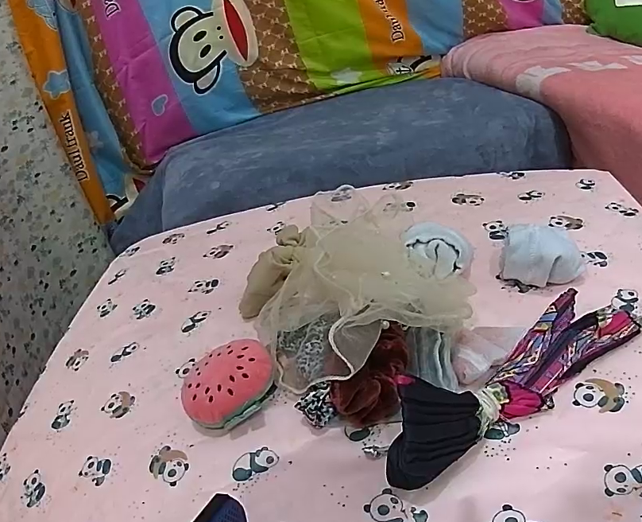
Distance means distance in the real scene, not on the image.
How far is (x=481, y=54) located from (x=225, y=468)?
1.039 m

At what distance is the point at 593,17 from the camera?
1103mm

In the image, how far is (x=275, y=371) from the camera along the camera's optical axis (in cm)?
35.3

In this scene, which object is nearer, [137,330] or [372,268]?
[372,268]

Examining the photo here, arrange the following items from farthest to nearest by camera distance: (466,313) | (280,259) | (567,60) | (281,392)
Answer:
(567,60) > (280,259) > (281,392) > (466,313)

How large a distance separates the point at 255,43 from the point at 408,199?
632 mm

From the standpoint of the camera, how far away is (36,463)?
0.363 m

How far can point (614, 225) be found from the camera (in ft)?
1.413

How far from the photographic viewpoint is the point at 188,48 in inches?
36.95

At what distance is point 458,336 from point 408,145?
0.529m

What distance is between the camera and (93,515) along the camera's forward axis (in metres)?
0.302

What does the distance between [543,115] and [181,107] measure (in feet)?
2.400

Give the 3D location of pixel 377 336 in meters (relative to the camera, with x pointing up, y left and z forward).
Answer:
(-0.048, -0.036, 0.309)

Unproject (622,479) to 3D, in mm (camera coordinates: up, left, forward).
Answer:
(-121, -168, 218)

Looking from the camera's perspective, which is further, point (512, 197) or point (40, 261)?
point (40, 261)

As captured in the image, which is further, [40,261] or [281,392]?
[40,261]

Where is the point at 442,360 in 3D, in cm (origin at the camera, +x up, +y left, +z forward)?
(-6.5, -8.0, 31.2)

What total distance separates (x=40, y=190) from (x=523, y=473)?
855 millimetres

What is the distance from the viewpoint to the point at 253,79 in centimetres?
102.5

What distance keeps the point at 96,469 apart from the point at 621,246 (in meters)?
0.503

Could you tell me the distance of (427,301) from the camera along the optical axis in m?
0.326

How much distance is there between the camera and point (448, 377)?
301mm

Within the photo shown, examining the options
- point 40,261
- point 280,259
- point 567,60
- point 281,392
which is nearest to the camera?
point 281,392
